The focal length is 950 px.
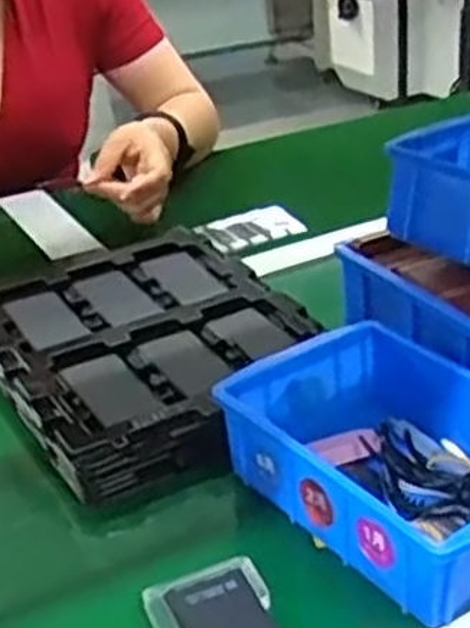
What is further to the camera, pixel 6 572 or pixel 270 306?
pixel 270 306

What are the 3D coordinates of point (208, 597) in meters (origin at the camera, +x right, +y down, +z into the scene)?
(-0.014, 0.149, 0.495)

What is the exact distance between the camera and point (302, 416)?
0.614 m

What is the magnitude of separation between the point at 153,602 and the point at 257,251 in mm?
468

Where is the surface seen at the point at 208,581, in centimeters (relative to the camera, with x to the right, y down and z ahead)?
(-1.4, 14.5, 51.0)

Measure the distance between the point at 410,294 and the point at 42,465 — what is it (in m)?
0.263

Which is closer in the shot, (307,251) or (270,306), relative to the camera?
(270,306)

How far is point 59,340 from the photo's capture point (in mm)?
712

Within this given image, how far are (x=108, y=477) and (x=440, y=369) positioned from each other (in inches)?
8.60

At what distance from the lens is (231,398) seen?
0.568 metres

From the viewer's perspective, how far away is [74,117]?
1111 mm

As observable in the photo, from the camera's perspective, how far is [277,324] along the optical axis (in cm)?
71.2

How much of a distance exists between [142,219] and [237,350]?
293 mm

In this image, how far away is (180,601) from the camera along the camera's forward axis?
494 mm

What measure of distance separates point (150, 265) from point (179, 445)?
24.3 cm

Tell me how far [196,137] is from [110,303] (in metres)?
0.461

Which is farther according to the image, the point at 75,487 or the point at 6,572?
the point at 75,487

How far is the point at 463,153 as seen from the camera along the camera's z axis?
708mm

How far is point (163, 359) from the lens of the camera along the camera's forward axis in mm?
674

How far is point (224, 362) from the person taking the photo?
0.668 m

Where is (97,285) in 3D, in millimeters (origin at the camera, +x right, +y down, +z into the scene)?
(-109, -21, 777)

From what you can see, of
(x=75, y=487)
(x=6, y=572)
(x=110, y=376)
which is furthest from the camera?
(x=110, y=376)

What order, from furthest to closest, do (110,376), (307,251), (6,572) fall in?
1. (307,251)
2. (110,376)
3. (6,572)
